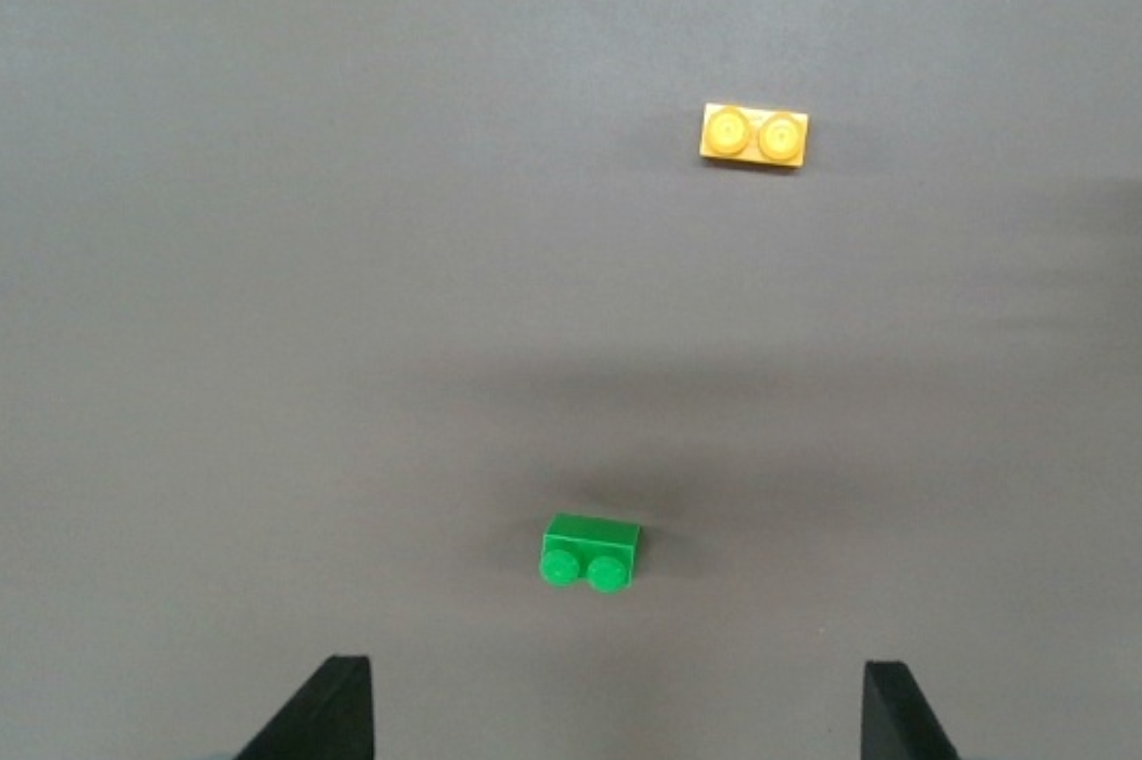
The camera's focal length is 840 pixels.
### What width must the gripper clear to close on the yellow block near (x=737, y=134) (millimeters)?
I'd put it at 32 mm.

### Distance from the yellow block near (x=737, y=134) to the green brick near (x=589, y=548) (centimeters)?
Looks like 28.6 cm.

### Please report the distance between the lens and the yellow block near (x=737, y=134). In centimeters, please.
Somewhere near 50.5 cm.

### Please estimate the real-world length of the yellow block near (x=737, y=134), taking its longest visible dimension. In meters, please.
Probably 0.063 m.

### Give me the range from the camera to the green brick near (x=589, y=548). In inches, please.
Looks like 22.1 in.

